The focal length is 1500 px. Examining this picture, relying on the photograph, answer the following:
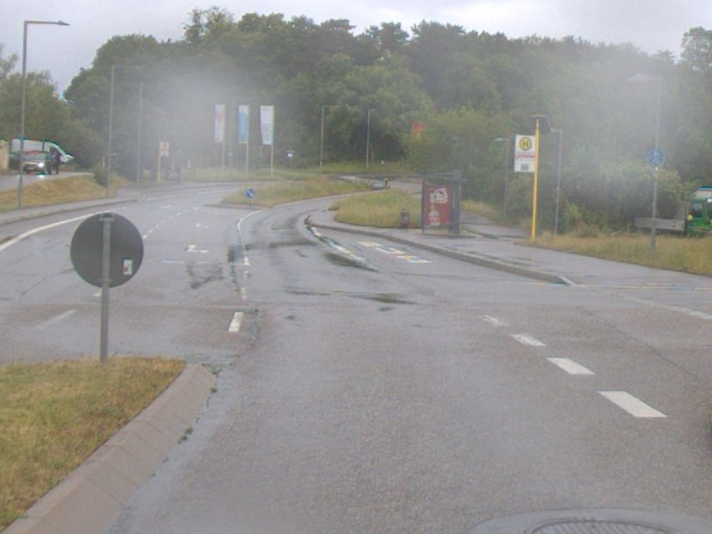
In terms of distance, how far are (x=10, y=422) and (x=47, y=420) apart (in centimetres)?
23

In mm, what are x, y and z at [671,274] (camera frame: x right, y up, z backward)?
(6807, -167, -32017)

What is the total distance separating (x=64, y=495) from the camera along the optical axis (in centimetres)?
745

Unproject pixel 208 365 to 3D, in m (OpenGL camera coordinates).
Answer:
(-1.43, -0.91, -14.80)

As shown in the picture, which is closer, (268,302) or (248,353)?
(248,353)

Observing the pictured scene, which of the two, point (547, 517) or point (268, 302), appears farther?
point (268, 302)

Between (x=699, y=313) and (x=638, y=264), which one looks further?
(x=638, y=264)

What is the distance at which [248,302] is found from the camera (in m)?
23.8

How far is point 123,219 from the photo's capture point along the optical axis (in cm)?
1275

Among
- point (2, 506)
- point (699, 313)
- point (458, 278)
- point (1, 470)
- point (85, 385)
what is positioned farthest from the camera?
point (458, 278)

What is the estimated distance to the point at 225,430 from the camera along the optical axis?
10.6 m

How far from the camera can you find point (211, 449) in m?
9.78

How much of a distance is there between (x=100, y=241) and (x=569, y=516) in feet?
20.7

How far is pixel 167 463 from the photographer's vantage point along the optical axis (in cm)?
907

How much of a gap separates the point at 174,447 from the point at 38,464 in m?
1.62

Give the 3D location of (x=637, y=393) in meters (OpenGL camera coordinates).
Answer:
(2.35, -1.02, -12.49)

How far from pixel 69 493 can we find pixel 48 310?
14.4 meters

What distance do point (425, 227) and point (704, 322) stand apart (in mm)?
44287

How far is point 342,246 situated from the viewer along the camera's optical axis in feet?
167

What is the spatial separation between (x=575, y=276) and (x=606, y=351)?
14823 mm

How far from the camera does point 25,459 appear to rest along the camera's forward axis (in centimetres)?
835

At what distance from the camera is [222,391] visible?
12.7 m

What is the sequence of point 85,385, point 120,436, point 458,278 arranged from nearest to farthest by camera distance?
point 120,436 → point 85,385 → point 458,278
